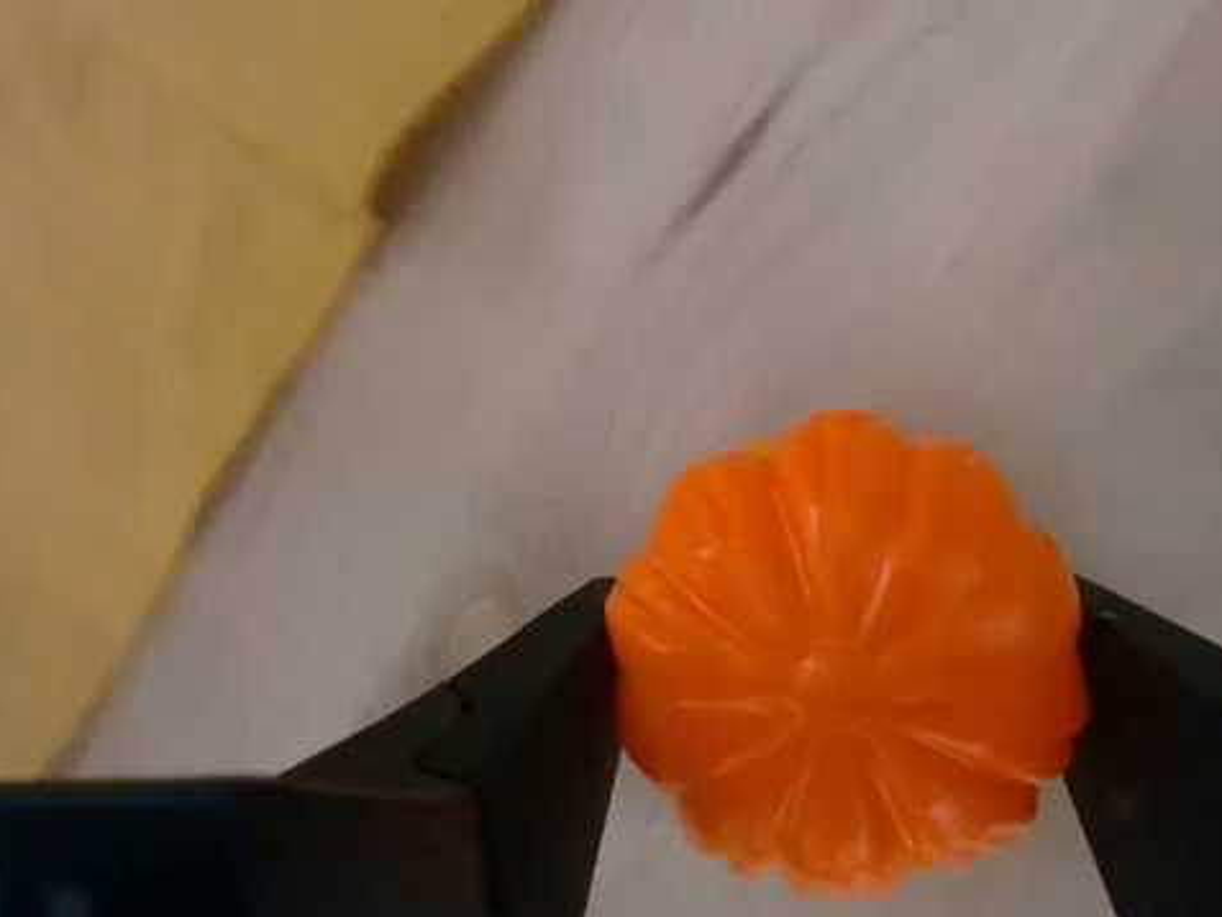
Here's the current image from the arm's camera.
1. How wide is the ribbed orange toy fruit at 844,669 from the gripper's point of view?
About 4.8 centimetres.
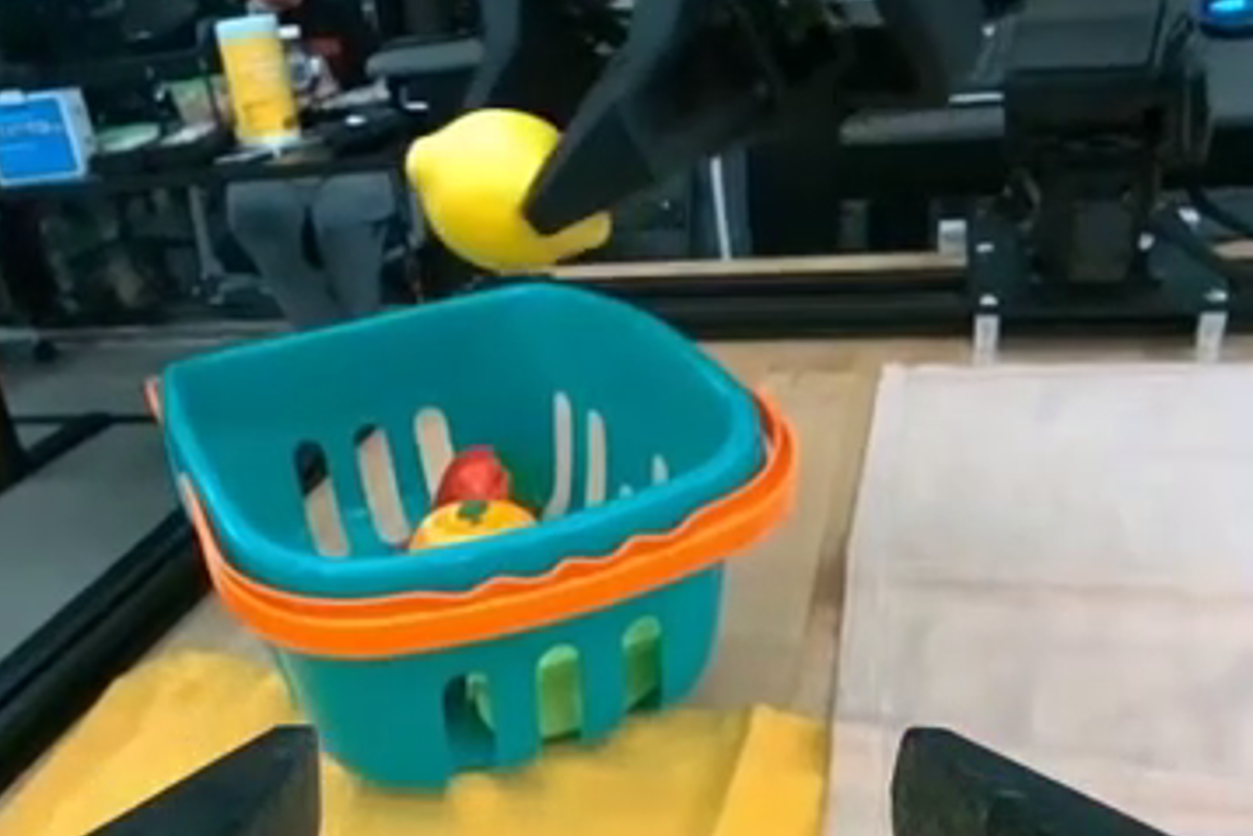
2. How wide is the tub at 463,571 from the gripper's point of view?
About 15.8 centimetres.
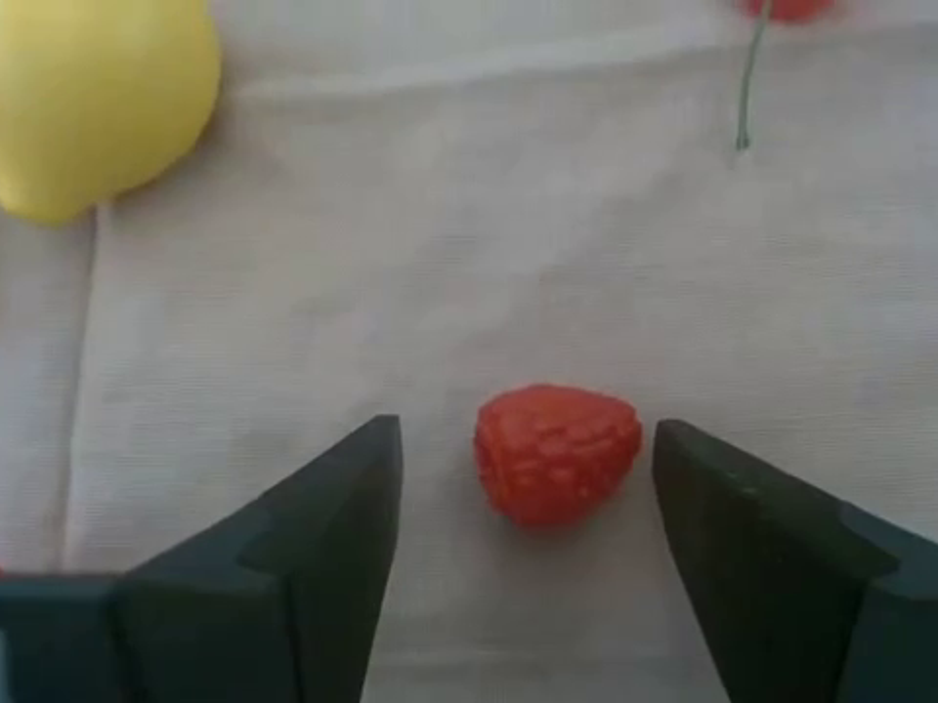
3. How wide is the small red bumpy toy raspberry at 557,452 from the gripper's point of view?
About 2.8 centimetres.
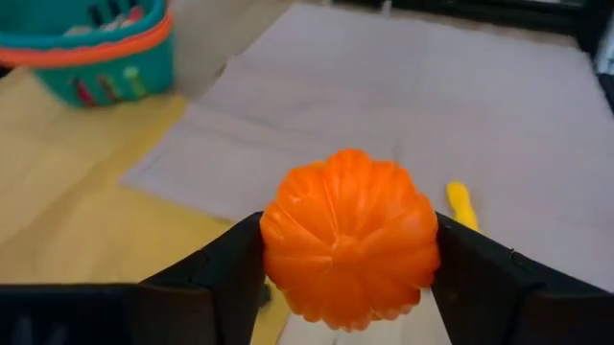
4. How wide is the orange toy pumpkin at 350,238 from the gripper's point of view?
About 4.7 centimetres.
